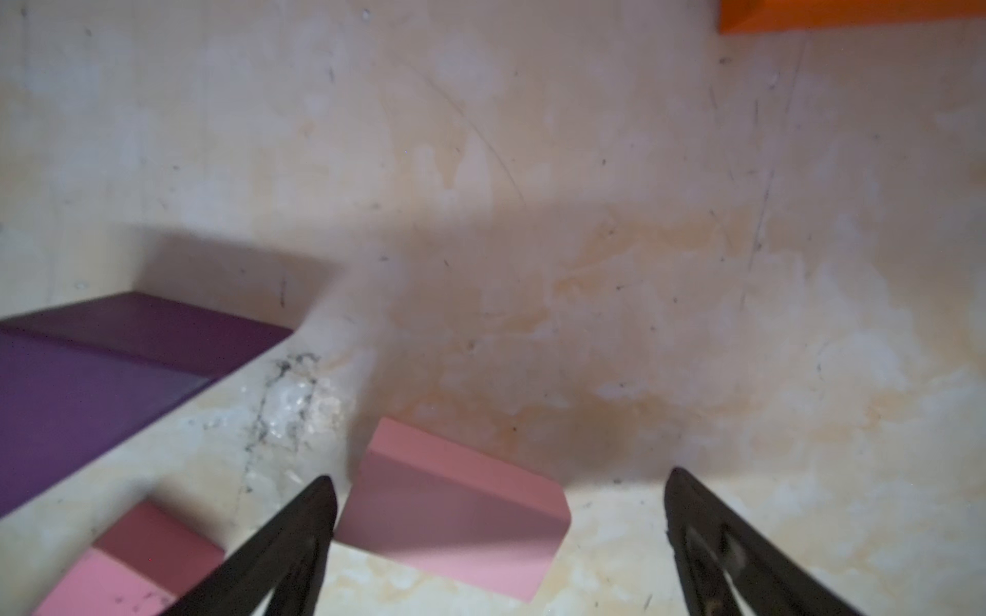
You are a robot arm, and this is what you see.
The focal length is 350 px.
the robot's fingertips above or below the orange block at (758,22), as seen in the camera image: below
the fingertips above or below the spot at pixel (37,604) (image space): above
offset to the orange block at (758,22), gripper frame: right: 7 cm, up: 11 cm, forward: 4 cm
